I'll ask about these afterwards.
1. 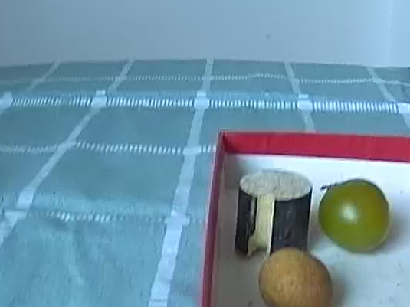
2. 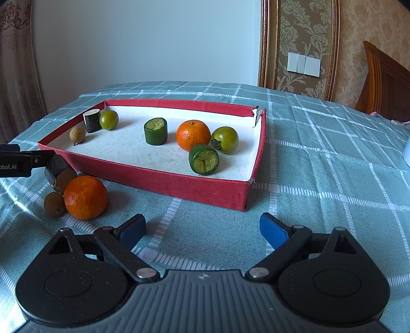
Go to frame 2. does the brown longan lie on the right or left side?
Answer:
left
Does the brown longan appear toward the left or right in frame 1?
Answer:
right
